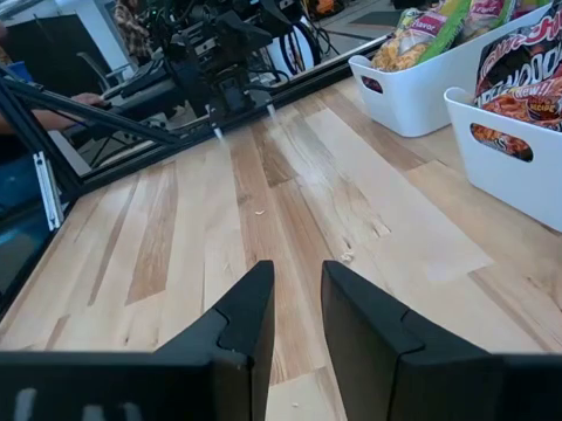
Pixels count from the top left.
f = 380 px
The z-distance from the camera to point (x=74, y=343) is 335 millimetres.
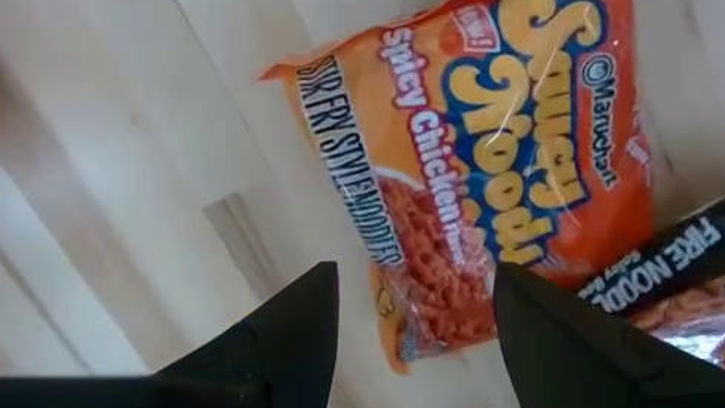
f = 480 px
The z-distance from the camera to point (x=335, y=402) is 273 millimetres.
